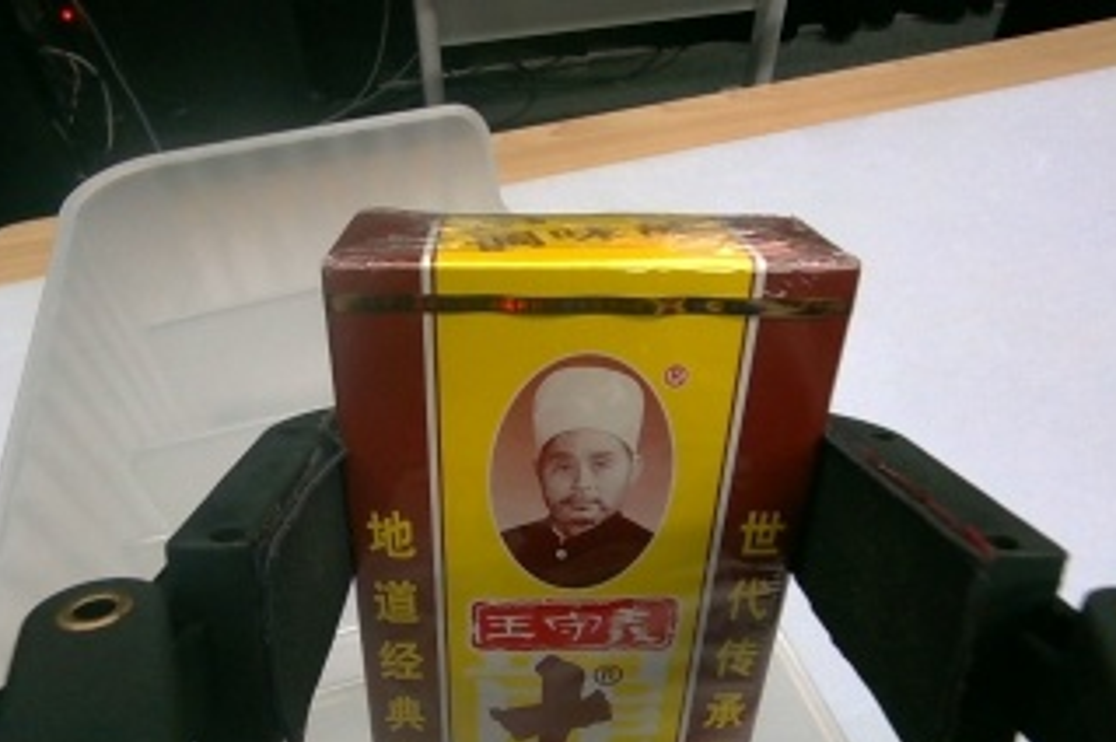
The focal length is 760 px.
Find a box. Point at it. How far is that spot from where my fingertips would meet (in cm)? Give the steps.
Where the fingertips would meet: at (569, 463), depth ≈ 11.2 cm
Box: at (585, 358), depth ≈ 8.2 cm
Ahead = object depth − fingertip depth = 8.2 − 11.2 = -3.0 cm
Right of the fingertips ≈ -0.1 cm
Down from the fingertips ≈ -1.3 cm
Distance = √(ahead² + right² + down²) = √((-3.0)² + (-0.1)² + (-1.3)²) = 3.3 cm
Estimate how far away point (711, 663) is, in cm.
9.8
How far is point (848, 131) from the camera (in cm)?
39.5
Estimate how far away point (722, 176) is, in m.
0.368
